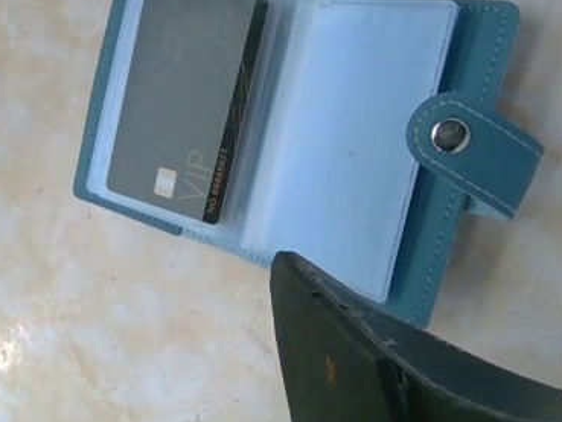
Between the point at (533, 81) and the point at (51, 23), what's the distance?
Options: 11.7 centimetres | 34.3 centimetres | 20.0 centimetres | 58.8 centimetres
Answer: 20.0 centimetres
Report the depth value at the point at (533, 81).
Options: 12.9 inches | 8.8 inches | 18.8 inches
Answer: 8.8 inches
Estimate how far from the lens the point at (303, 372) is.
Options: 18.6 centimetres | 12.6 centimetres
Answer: 12.6 centimetres
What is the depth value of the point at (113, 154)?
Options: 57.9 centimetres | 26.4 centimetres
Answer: 26.4 centimetres
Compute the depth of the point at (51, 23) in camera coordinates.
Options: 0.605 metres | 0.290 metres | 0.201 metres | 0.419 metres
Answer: 0.290 metres
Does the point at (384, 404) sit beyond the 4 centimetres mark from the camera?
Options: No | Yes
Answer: Yes
